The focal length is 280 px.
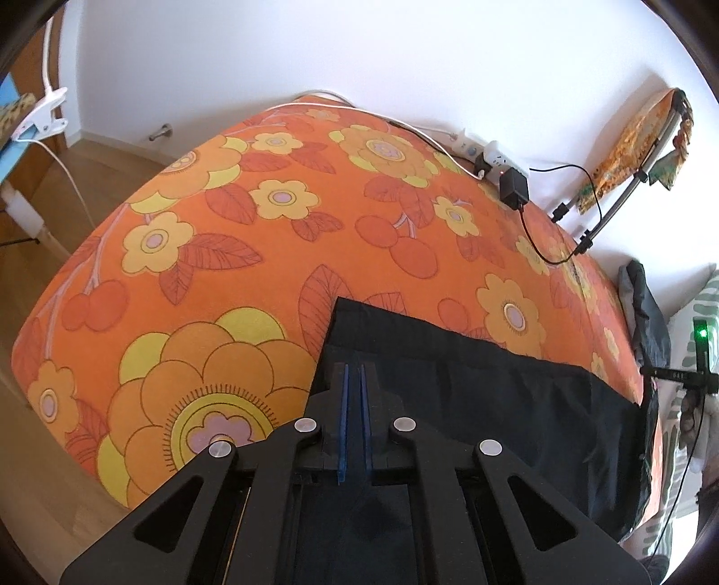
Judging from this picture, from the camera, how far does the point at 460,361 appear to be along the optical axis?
17.9 centimetres

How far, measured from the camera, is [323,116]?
368mm

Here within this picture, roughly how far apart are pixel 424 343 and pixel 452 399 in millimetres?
42

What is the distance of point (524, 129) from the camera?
363 mm

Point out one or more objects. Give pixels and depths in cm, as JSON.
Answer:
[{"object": "orange flowered bed", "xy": [270, 225], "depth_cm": 20.6}, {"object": "black adapter", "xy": [512, 185], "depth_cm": 35.6}]

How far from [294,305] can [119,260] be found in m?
0.141

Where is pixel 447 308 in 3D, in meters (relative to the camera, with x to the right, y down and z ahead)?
(0.074, 0.010, 0.211)

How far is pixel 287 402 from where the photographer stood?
0.140 m

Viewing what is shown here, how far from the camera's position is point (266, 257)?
0.618 ft

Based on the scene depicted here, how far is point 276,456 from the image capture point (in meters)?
0.063

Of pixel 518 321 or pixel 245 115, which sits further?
pixel 245 115

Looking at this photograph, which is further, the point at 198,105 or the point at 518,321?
the point at 198,105

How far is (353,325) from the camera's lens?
0.574ft

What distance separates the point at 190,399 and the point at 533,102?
0.590 meters

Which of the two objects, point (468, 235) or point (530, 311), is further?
point (468, 235)

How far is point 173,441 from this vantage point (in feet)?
0.352

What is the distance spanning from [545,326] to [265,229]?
0.946 ft

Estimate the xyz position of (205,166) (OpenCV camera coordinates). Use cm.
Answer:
(-14.9, -13.0, 22.9)
